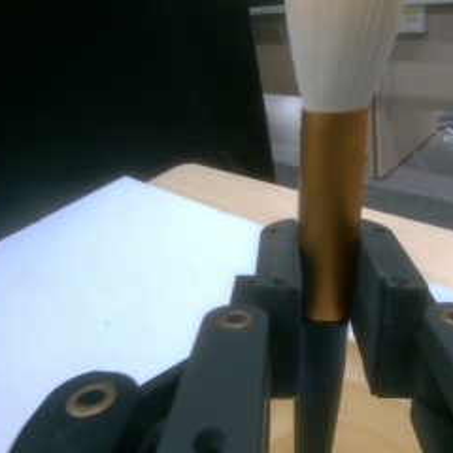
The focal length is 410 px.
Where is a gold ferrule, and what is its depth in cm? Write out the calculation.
Location: (333, 131)
Edge pixels: (327, 320), (334, 114)
Size in pixels = sqrt((334 - 327)^2 + (320 - 114)^2) = 206 px
Actual size ≈ 4.7 cm
Distance = focal length * actual size / size in pixels = 410 * 4.7 / 206 = 9.4 cm
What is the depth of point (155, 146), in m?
1.258
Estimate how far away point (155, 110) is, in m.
1.235
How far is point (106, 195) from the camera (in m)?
0.514
